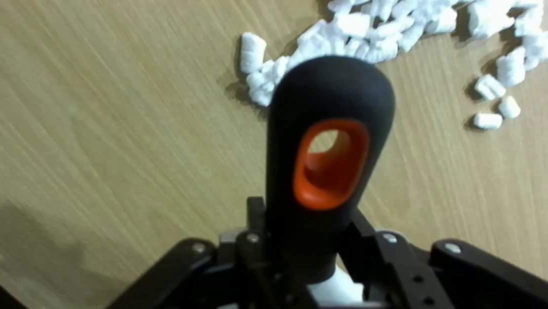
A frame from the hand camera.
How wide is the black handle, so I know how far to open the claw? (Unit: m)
0.036 metres

